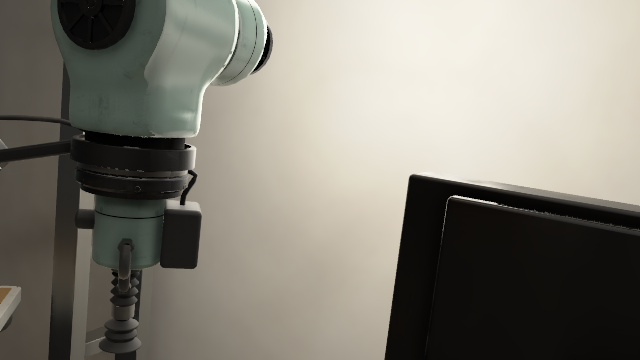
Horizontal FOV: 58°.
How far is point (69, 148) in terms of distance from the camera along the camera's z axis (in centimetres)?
33.3

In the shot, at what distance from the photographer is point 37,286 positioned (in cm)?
145.3

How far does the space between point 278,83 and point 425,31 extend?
28.7cm

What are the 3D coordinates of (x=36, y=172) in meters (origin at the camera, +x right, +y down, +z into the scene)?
(-0.700, -0.019, 1.427)

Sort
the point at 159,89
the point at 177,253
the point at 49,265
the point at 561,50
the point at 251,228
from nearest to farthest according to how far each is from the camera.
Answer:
the point at 159,89, the point at 177,253, the point at 561,50, the point at 251,228, the point at 49,265

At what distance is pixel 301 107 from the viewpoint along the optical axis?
1.033 metres

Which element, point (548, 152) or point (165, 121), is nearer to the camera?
point (165, 121)

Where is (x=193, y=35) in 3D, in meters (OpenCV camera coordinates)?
(-0.068, -0.078, 0.311)

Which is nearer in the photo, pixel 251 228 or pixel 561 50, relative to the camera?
pixel 561 50

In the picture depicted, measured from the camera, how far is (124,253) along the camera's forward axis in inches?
12.60

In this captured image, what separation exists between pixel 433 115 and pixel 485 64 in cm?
10.9

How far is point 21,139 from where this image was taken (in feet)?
4.753

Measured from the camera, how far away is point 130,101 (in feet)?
0.984

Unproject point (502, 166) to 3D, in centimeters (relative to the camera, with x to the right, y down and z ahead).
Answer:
(27.3, -2.0, 86.4)

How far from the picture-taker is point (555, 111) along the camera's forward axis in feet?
2.698

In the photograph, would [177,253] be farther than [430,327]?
Yes

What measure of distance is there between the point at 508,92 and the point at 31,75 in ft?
3.735

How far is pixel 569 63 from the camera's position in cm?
80.9

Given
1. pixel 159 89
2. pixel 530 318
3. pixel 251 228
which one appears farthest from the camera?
pixel 251 228

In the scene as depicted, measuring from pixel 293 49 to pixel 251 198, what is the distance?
0.949 ft

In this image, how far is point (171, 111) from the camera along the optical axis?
0.317m

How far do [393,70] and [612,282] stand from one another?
77.9 cm

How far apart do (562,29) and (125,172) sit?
0.701 meters
